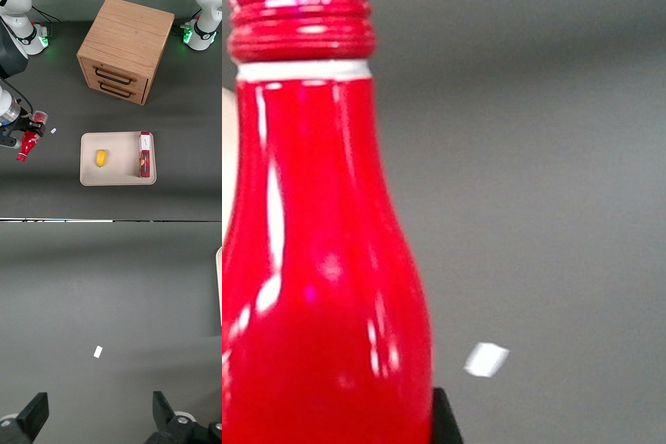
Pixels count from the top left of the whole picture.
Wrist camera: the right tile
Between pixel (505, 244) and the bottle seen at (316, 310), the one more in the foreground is the bottle seen at (316, 310).
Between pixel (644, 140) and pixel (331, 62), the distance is 43.3 centimetres.
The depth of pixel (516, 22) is 47.5 centimetres.
